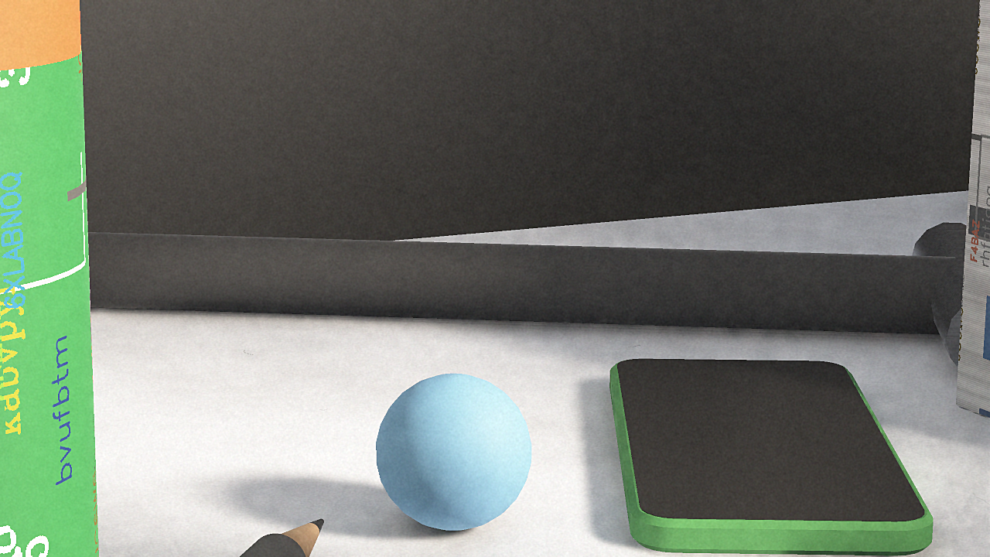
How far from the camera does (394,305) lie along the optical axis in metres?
0.685

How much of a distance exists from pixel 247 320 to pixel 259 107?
216 millimetres

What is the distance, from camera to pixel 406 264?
683 millimetres

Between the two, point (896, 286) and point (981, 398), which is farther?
point (896, 286)

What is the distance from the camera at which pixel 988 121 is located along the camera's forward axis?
0.577 metres

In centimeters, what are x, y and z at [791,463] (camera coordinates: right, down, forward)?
(7.3, 4.5, 52.2)

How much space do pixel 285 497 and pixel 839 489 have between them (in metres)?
0.134

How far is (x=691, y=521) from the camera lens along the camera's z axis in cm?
48.1

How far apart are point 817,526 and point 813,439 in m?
0.064

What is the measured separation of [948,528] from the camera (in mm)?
501

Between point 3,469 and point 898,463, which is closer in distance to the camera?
point 3,469

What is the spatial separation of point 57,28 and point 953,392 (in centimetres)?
34.2

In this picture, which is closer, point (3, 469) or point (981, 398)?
point (3, 469)

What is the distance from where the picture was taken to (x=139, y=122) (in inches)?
34.23

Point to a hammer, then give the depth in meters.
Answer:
(539, 282), 0.678 meters

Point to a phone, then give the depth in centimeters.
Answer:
(759, 460), 52.4 centimeters

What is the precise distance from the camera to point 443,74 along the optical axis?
3.032 feet

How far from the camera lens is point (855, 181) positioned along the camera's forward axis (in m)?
1.031

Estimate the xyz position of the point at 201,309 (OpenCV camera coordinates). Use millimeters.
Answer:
(-97, 10, 697)
